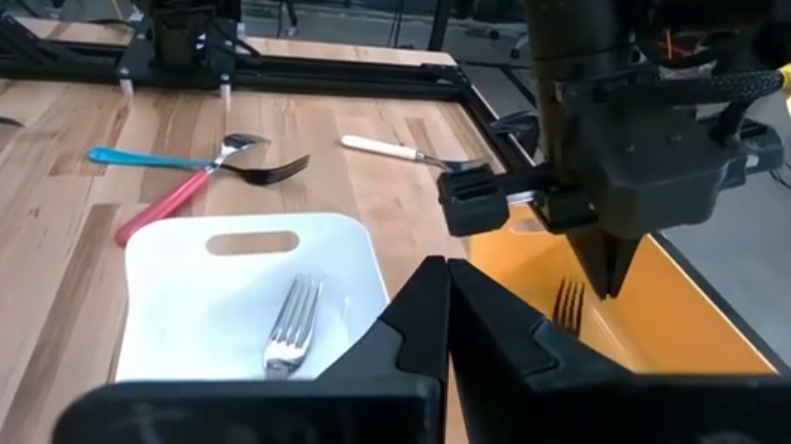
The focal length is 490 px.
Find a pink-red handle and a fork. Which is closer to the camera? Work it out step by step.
Pink-red handle: at (171, 201), depth ≈ 41.1 cm
Fork: at (291, 336), depth ≈ 31.0 cm
Comparison: 31.0 < 41.1
Answer: fork
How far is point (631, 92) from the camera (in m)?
0.22
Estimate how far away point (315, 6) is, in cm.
358.3
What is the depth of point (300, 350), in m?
0.31
